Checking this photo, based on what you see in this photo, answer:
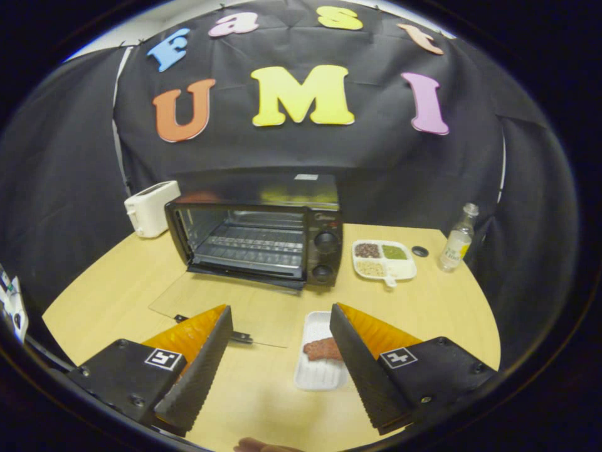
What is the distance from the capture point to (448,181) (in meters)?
0.618

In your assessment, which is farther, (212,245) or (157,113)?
(157,113)

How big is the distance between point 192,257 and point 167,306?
144 mm

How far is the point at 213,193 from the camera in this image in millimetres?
383

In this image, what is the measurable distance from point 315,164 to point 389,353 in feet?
2.241

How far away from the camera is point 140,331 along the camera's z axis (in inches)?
9.58

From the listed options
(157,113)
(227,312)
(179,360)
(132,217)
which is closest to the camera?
(179,360)

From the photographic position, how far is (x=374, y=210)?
729mm

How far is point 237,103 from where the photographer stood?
587 millimetres

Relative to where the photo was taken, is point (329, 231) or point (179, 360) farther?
point (329, 231)

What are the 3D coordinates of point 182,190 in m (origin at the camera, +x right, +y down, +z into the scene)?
(-0.514, -0.182, 0.764)

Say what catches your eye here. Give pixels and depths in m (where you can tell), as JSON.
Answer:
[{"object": "white divided dish", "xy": [382, 258], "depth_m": 0.459}, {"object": "white toaster", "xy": [151, 208], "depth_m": 0.524}, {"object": "glass bottle", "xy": [458, 239]}, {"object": "white tray", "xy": [316, 370], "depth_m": 0.216}, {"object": "black toaster oven", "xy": [258, 242], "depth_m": 0.489}, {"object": "wooden table", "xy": [439, 314], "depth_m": 0.301}]

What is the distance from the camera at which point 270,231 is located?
1.745 ft

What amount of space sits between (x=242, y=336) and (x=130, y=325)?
27.1cm

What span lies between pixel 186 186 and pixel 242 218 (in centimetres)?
40.9

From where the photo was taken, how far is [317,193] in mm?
362

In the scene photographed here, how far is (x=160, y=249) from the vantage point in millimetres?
500

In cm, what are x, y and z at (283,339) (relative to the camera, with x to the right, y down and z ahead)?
(-2.4, 21.6, 28.3)
